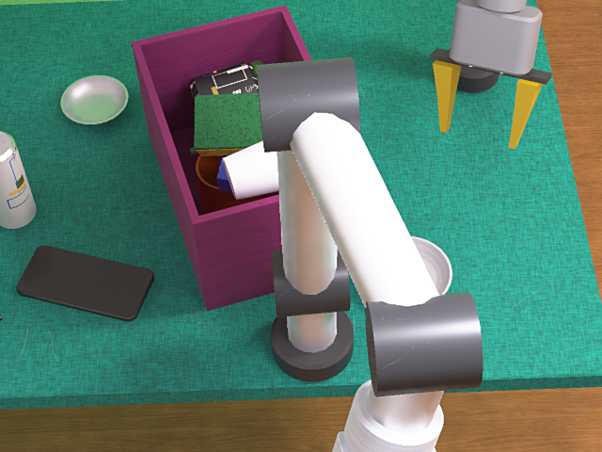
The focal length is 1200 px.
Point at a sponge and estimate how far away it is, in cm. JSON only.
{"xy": [226, 123], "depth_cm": 144.0}
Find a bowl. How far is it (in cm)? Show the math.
Position in the image: (94, 100)
Opposite edges: (61, 100), (127, 100)
Span in the image = 127 - 61 = 66 px
Actual span ≈ 8.9 cm
Distance = focal length * actual span / span in the image = 1200 * 8.9 / 66 = 161.8 cm
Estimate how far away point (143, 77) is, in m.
1.44
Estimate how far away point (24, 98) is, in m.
1.66
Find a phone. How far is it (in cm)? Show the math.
Position in the image: (86, 282)
Opposite edges: (26, 268), (145, 297)
Span in the image = sqrt((145 - 26)^2 + (297 - 268)^2) = 122 px
Actual span ≈ 15.6 cm
Distance = focal length * actual span / span in the image = 1200 * 15.6 / 122 = 153.4 cm
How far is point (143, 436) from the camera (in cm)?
208.1
